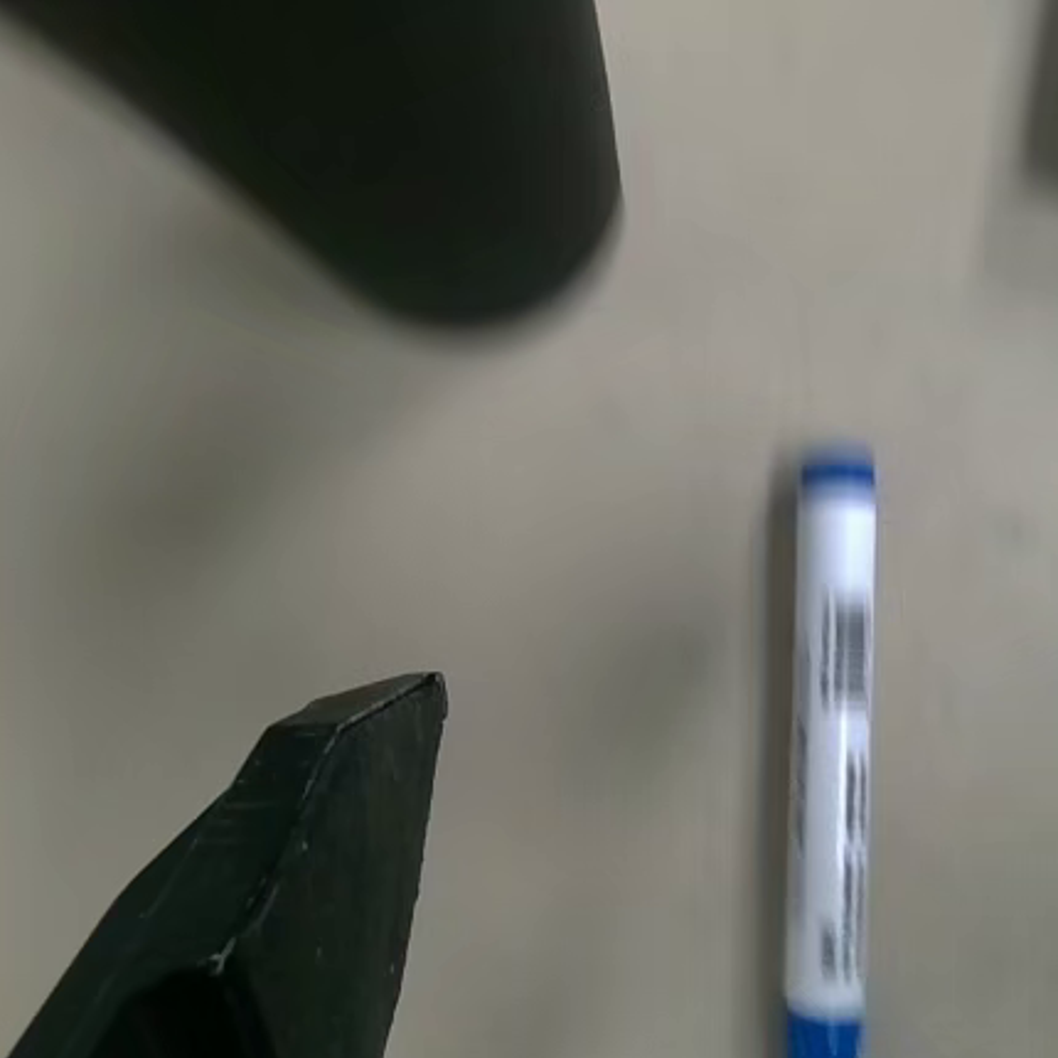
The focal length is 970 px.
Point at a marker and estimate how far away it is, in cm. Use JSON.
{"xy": [835, 540], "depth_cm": 16.9}
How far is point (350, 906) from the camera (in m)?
0.073
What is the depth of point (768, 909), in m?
0.176
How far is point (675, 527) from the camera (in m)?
0.183
